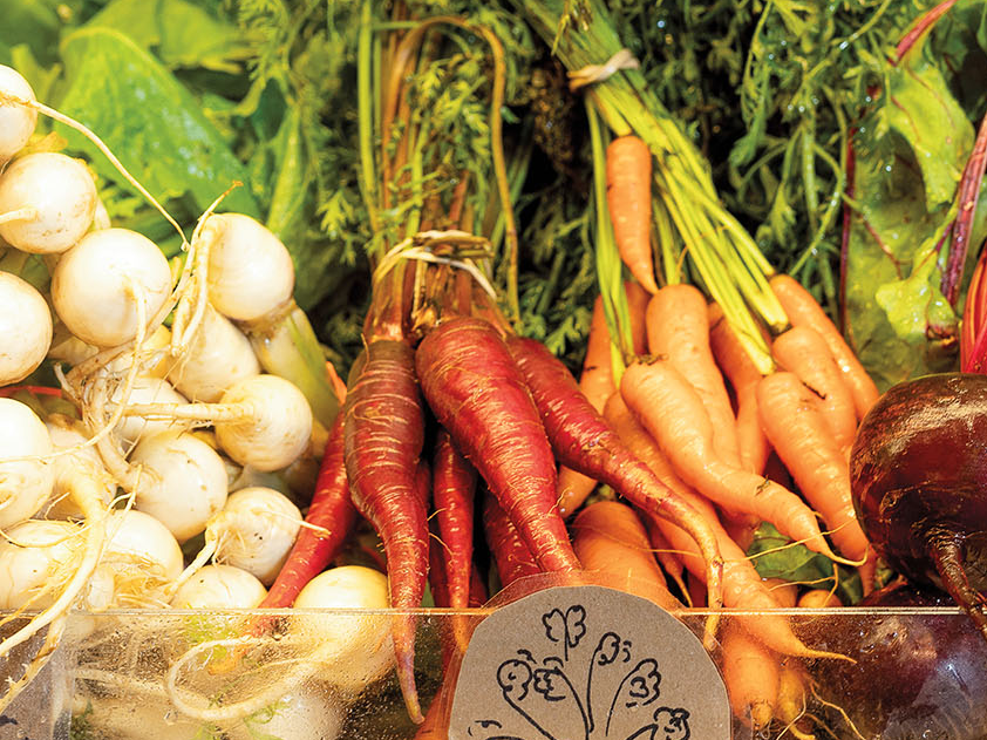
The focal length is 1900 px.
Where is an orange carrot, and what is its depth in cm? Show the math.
Pixel: (722, 548)
Endpoints: (608, 402), (796, 656)
Size in the image = √((796 − 608)² + (656 − 402)²) = 316 px
Real size ≈ 11.4 cm
Distance = focal length × real size ÷ size in the image = 1900 × 11.4 ÷ 316 = 68.5 cm
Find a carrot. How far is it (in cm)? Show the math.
Pixel: (392, 484)
Endpoints: (379, 337), (417, 721)
Size in the image = √((417 − 379)² + (721 − 337)²) = 386 px
Real size ≈ 14.0 cm
Distance = focal length × real size ÷ size in the image = 1900 × 14.0 ÷ 386 = 68.9 cm
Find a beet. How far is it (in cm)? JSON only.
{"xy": [965, 487], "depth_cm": 61.8}
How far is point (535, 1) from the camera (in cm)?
85.9
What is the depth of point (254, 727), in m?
0.602
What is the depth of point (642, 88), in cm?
87.4
